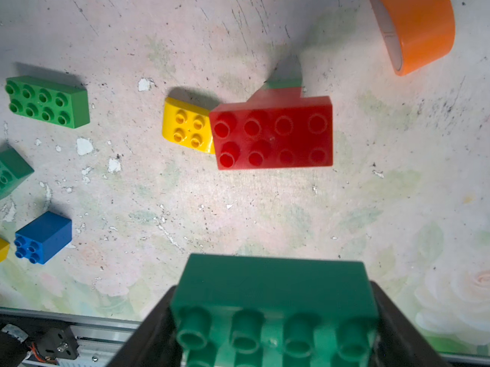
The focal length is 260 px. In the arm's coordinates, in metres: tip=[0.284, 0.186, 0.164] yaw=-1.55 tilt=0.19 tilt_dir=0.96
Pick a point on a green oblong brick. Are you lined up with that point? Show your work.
Green oblong brick: pixel (274, 286)
Going straight down, the gripper lands at: (268, 294)
Gap right in the picture ≈ 0.003 m
Gap up in the picture ≈ 0.013 m
Picture right, in the arm's axes = (cos(yaw), sin(yaw)) = (cos(-1.55), sin(-1.55)) = (0.021, -1.000)
Picture up, in the arm's axes = (-sin(yaw), cos(yaw)) = (1.000, 0.021)
Move = gap right × picture right + gap up × picture up = 0.003 × (0.021, -1.000) + 0.013 × (1.000, 0.021) = (0.013, -0.003) m
New position = tip + move = (0.284, 0.186) + (0.013, -0.003) = (0.297, 0.183) m
Length of the move = √(0.013² + (-0.003)²) = 0.013 m
Lined up (within 0.02 m)? 0.013 < 0.02, so yes
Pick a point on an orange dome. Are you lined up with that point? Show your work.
Orange dome: pixel (411, 15)
Going straight down, the gripper lands at: (268, 294)
Gap right in the picture ≈ 0.070 m
Gap up in the picture ≈ 0.099 m
Picture right, in the arm's axes = (cos(yaw), sin(yaw)) = (cos(-1.55), sin(-1.55)) = (0.021, -1.000)
Picture up, in the arm's axes = (-sin(yaw), cos(yaw)) = (1.000, 0.021)
Move = gap right × picture right + gap up × picture up = 0.070 × (0.021, -1.000) + 0.099 × (1.000, 0.021) = (0.100, -0.068) m
New position = tip + move = (0.284, 0.186) + (0.100, -0.068) = (0.384, 0.118) m
Length of the move = √(0.100² + (-0.068)²) = 0.121 m
Lined up (within 0.02 m)? 0.121 ≥ 0.02, so no
